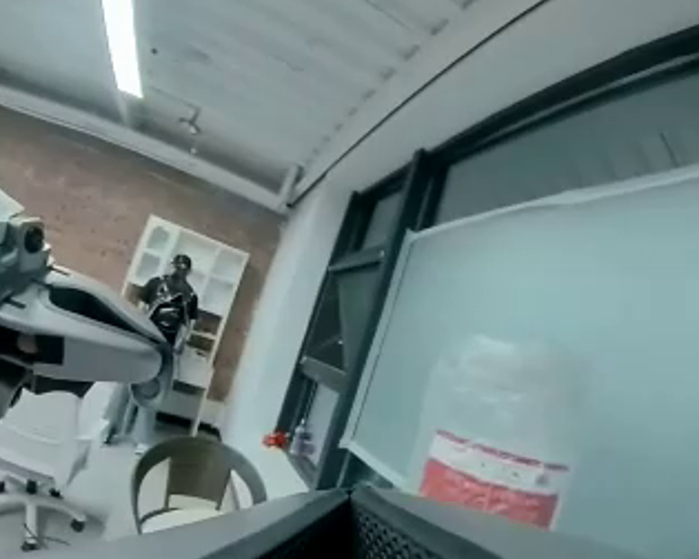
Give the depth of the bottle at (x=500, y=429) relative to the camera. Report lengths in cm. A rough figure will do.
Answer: 39 cm
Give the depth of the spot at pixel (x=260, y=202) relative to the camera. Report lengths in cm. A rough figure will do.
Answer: 339 cm
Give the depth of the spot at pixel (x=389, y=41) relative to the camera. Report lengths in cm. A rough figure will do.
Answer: 168 cm
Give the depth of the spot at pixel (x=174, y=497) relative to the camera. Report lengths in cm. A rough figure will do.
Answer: 118 cm
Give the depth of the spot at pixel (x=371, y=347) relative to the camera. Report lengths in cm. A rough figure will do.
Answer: 181 cm
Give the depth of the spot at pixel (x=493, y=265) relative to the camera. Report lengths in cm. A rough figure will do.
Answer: 132 cm
